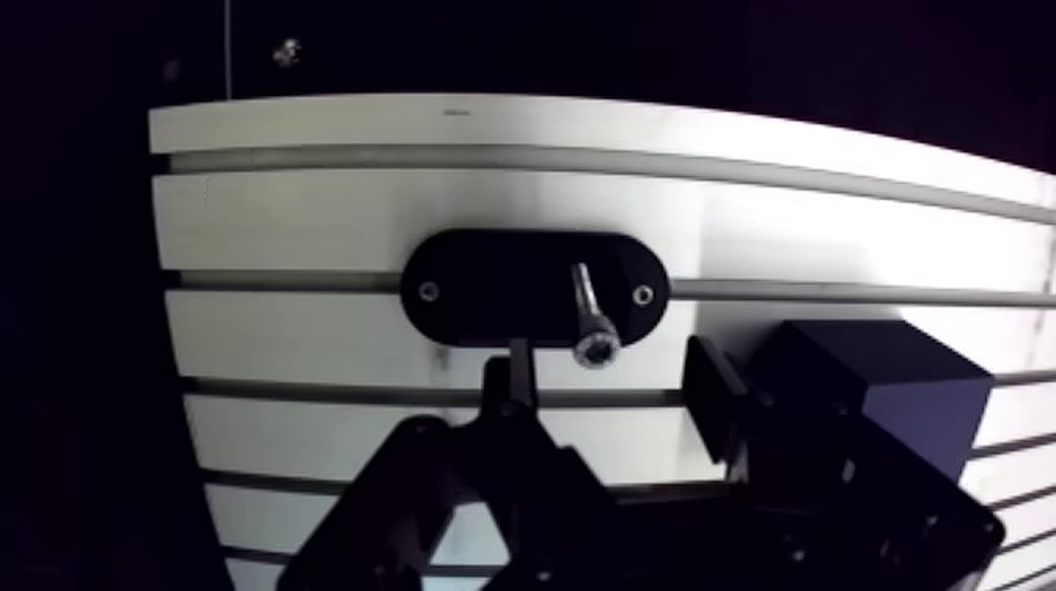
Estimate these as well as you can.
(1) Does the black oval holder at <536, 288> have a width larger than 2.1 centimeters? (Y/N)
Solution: Y.
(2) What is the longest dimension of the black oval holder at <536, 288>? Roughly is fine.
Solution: Around 10 centimeters.
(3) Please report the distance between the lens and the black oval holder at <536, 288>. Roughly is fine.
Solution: Around 23 centimeters.
